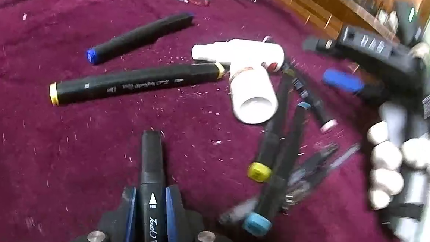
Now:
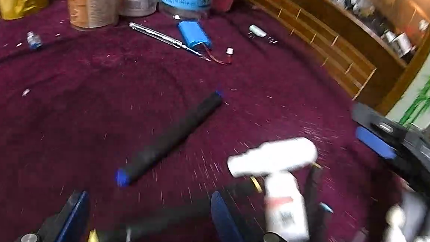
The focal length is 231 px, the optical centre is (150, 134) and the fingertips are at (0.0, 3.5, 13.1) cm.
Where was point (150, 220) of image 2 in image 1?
[110, 76]
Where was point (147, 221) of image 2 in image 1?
[106, 77]
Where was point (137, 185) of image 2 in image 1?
[105, 64]
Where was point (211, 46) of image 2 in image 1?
out of view
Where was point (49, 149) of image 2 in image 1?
[37, 45]
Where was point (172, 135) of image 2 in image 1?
[141, 32]
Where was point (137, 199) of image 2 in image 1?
[102, 71]
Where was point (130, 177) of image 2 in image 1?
[98, 53]
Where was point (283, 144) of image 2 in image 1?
[251, 42]
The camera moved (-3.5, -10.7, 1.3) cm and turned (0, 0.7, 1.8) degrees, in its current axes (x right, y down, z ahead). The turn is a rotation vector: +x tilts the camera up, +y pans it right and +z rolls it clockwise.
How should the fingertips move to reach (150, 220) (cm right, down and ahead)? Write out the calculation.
In image 1: (110, 76)
Lens distortion: small
Corrected for the turn = (110, 76) rotated by (0, -0.7, -1.8) degrees = (105, 77)
Parallax in y = 77 - 220 = -143 px
Pixels from centre = 77 - 134 = -57 px
Depth = (focal length × move down - pixels from centre × move ahead) / parallax = (231 × (-10.7) - (-57) × 1.3) / (-143) = (-2471.7 - (-74.1)) / (-143) = -2397.6 / (-143) = 16.8 cm
Right of the camera ≈ 0.0 cm
Down from the camera ≈ 6.6 cm
Offset = (right, down, depth) - fingertips = (0.0, 6.6, 16.8) - (0.0, 3.5, 13.1) = (0.0, 3.1, 3.7) cm
Is that point where the fingertips would close? no
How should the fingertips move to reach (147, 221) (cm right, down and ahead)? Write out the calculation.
In image 1: (106, 77)
Lens distortion: small
Corrected for the turn = (106, 77) rotated by (0, -0.7, -1.8) degrees = (101, 78)
Parallax in y = 78 - 221 = -143 px
Pixels from centre = 78 - 134 = -56 px
Depth = (focal length × move down - pixels from centre × move ahead) / parallax = (231 × (-10.7) - (-56) × 1.3) / (-143) = (-2471.7 - (-72.8)) / (-143) = -2398.9 / (-143) = 16.8 cm
Right of the camera ≈ -0.2 cm
Down from the camera ≈ 6.7 cm
Offset = (right, down, depth) - fingertips = (-0.2, 6.7, 16.8) - (0.0, 3.5, 13.1) = (-0.2, 3.2, 3.7) cm
Is that point where the fingertips would close? no
